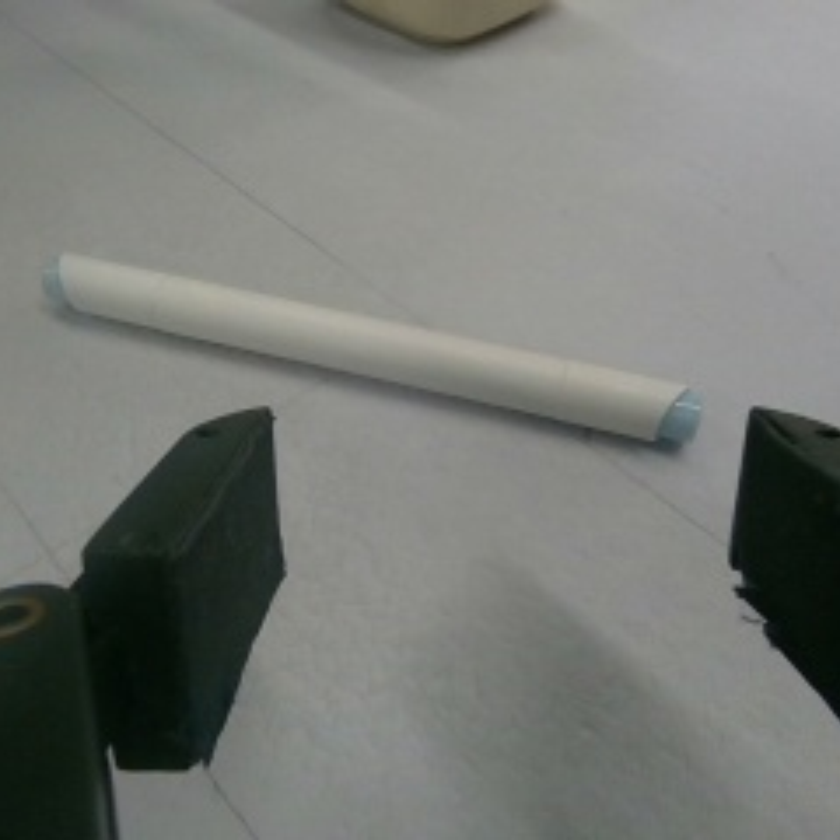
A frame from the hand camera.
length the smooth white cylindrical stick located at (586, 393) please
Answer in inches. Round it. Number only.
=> 6
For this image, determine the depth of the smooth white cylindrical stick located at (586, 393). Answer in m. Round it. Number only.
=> 0.15
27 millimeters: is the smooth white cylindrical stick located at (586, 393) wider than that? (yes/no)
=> no
